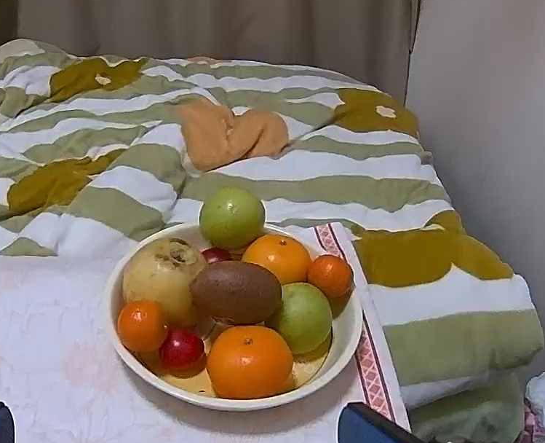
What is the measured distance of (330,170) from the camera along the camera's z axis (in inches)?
38.79

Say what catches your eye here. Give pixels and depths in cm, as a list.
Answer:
- floral tablecloth [35, 341]: 39.7 cm
- kiwi [235, 291]: 37.0 cm

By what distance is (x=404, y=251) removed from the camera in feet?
2.28

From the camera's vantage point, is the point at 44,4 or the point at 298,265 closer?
the point at 298,265

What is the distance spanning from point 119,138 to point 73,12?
63.0 cm

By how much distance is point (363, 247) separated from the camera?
2.366 ft

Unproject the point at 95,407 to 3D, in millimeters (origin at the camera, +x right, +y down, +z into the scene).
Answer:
(-124, 132, 356)

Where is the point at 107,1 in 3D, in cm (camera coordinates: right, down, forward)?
(-43.5, -62.8, 138.8)

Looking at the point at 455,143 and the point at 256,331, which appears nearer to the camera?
the point at 256,331

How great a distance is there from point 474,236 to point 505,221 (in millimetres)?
128

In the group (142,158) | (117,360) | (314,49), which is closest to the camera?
(117,360)

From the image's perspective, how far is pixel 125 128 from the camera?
1.03 m

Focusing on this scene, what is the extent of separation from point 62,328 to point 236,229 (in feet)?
0.54

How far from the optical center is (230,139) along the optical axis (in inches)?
39.75

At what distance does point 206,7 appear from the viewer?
141.4 cm

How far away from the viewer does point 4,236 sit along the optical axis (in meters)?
0.78

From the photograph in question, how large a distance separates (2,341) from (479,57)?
42.24 inches

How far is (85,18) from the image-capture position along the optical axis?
4.640 ft
